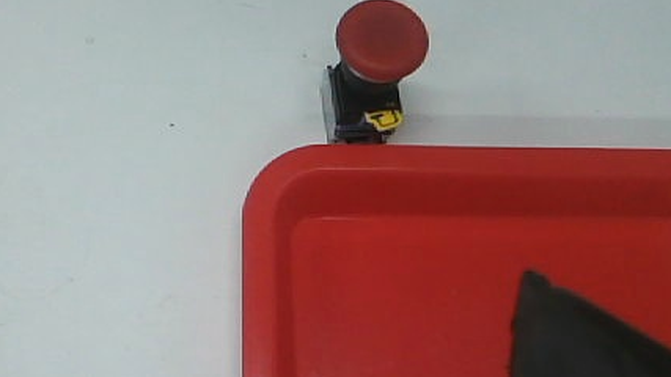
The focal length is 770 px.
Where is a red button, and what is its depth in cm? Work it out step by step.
Location: (381, 33)
Edge pixels: (337, 40), (428, 40)
Size in the image = 428 − 337 = 91 px
True size ≈ 3.8 cm
Distance = focal length × true size ÷ size in the image = 770 × 3.8 ÷ 91 = 32.2 cm
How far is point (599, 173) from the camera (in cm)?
34.8
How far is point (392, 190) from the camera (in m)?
0.352
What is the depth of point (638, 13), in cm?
42.3
